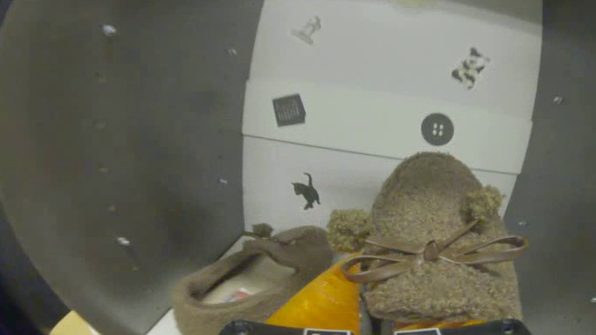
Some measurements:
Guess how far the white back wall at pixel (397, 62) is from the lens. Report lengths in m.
0.260 m
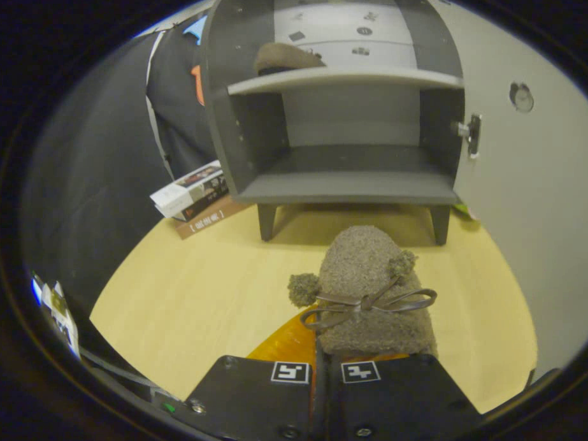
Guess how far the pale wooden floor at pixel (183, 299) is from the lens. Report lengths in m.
0.303 m
